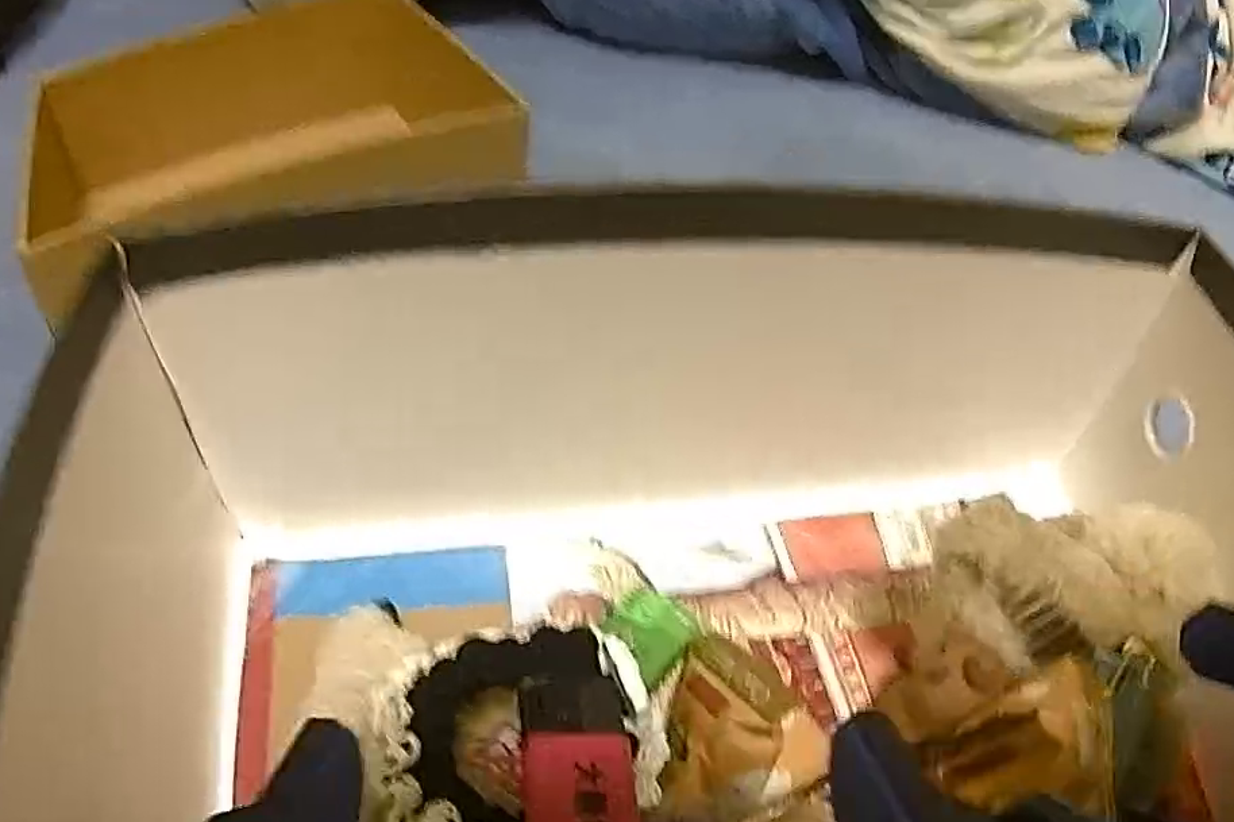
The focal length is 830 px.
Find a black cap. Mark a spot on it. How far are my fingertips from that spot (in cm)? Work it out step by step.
Where the fingertips would meet: pixel (596, 726), depth ≈ 13.1 cm
Black cap: pixel (577, 702), depth ≈ 17.7 cm
Ahead = object depth - fingertip depth = 17.7 - 13.1 = 4.6 cm
Right of the fingertips ≈ -0.4 cm
Down from the fingertips ≈ 0.7 cm
Distance = √(ahead² + right² + down²) = √(4.6² + (-0.4)² + 0.7²) = 4.7 cm
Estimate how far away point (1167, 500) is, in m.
0.227
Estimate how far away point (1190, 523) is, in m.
0.197
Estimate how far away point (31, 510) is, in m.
0.128
